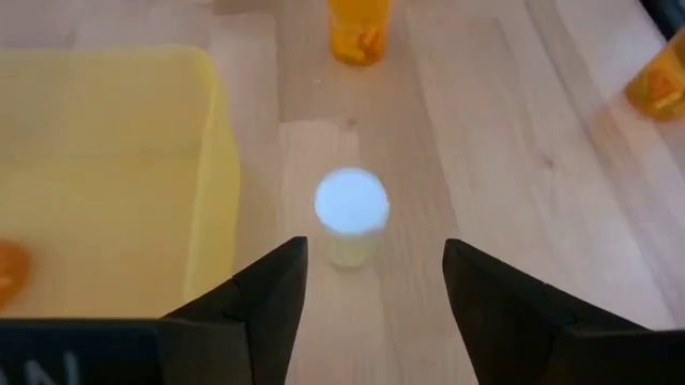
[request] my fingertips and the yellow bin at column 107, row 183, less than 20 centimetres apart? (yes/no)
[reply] Yes.
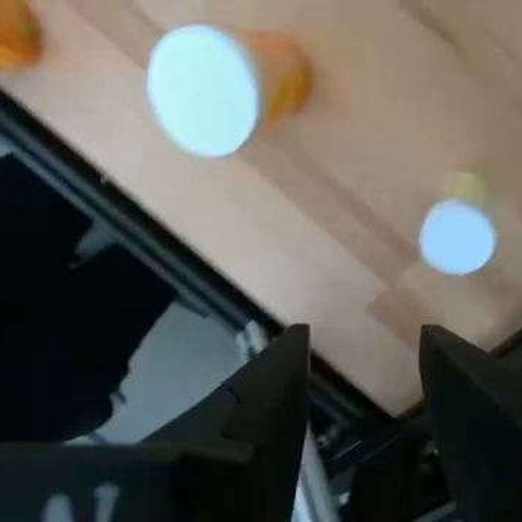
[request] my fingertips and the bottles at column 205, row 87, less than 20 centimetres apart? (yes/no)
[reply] Yes.
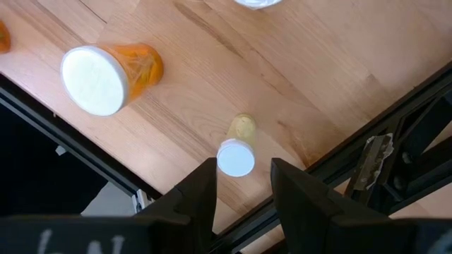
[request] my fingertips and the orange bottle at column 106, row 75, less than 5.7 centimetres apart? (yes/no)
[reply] No.
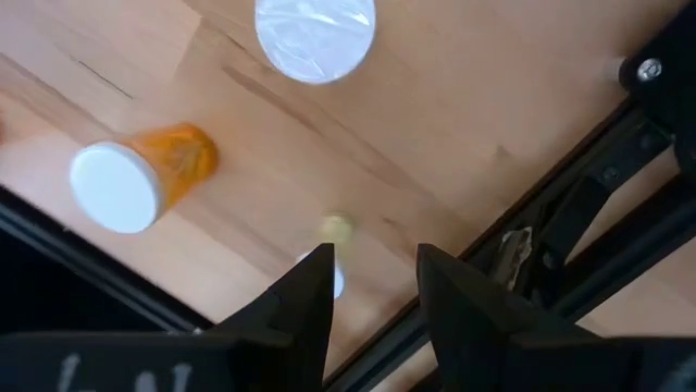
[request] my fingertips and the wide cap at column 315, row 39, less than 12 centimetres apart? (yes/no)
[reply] Yes.
